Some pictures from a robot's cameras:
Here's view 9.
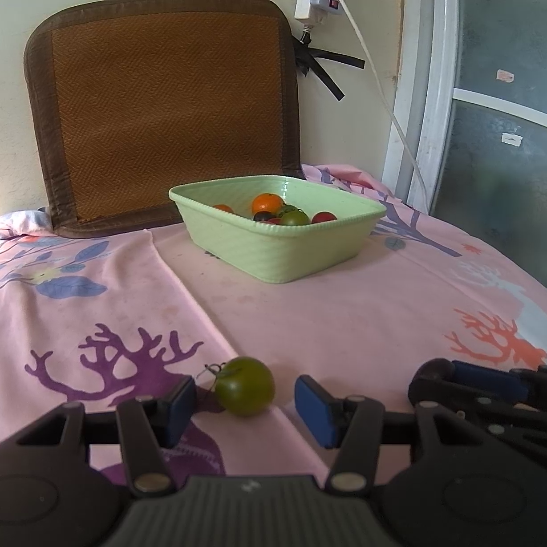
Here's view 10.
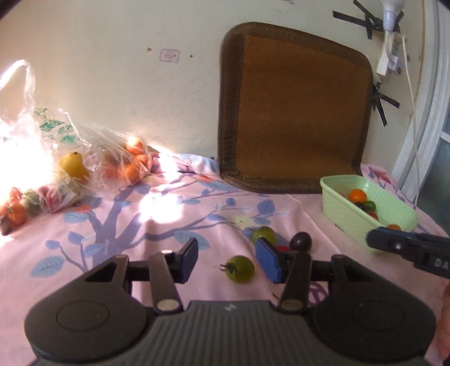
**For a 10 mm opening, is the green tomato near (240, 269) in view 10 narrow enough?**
no

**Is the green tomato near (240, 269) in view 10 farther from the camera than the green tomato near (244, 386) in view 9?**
yes

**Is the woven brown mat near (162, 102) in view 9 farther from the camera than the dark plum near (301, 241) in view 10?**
yes

